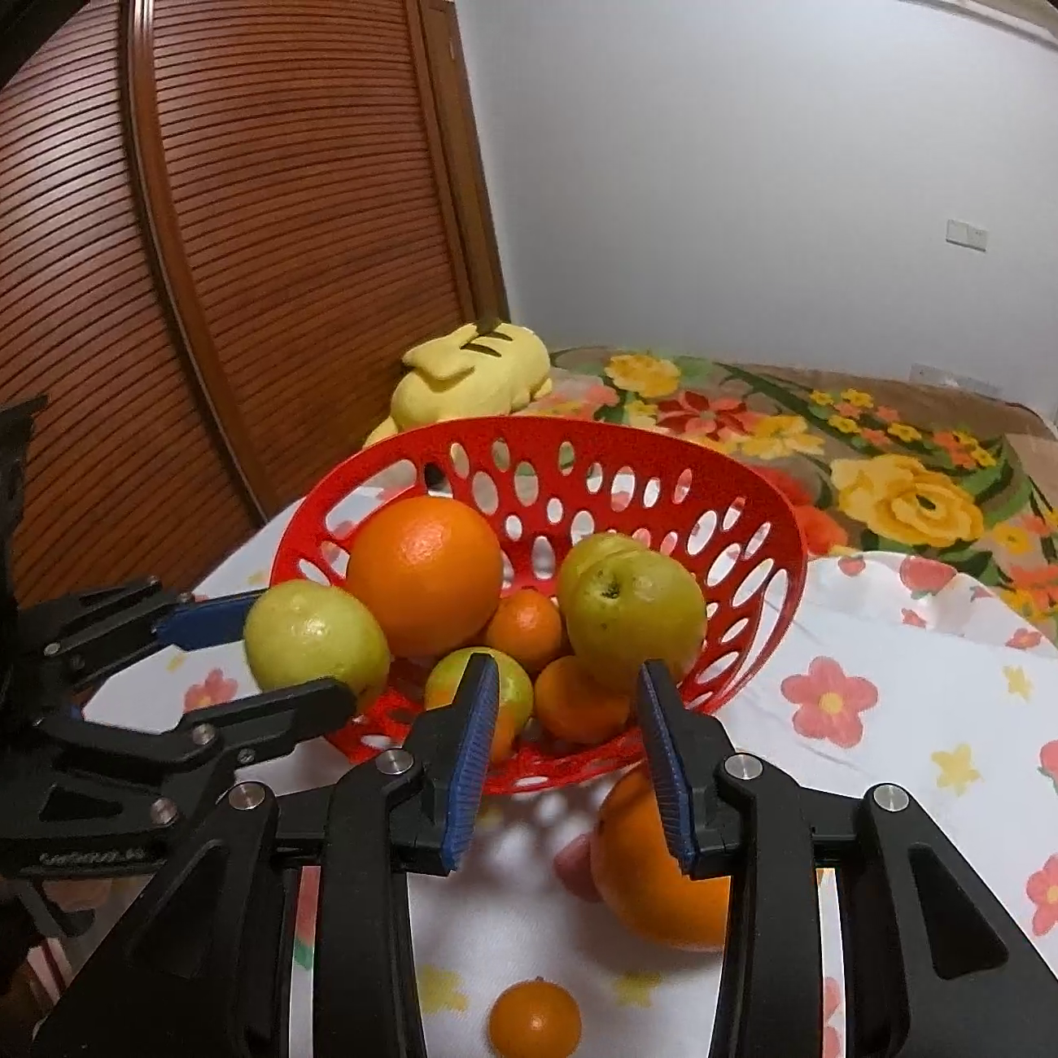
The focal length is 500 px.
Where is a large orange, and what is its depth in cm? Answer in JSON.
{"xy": [662, 880], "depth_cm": 12.4}
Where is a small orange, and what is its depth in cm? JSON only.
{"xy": [580, 701], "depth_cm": 21.1}
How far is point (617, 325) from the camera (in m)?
2.055
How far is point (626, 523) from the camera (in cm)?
30.0
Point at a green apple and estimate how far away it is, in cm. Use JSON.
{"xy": [633, 618], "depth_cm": 17.9}
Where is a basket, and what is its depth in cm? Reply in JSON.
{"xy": [548, 426], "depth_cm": 30.9}
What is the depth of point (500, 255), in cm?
203.4
